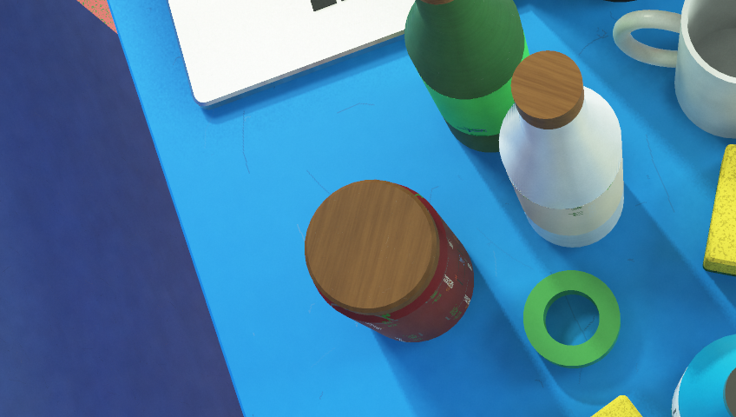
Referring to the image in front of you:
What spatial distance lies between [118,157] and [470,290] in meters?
0.601

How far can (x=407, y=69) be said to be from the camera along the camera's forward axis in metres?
0.772

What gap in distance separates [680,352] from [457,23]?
25.4 cm

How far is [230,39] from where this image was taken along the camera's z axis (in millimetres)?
789

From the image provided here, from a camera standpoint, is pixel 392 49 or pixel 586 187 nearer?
pixel 586 187

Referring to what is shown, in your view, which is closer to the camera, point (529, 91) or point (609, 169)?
point (529, 91)

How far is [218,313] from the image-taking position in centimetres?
76.6

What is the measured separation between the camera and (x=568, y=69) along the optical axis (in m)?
0.511

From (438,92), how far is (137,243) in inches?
23.58

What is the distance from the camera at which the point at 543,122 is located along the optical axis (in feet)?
1.687

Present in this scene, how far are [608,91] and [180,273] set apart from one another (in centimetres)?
64.6

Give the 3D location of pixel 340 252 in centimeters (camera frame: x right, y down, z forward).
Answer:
(-1.4, 2.2, 61.7)

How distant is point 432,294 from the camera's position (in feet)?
2.050

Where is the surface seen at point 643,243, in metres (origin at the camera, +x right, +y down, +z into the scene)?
(0.163, 0.021, 0.719)

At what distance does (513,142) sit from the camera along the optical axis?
581 mm

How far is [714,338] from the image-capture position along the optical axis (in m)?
0.700

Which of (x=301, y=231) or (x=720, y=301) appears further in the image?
(x=301, y=231)
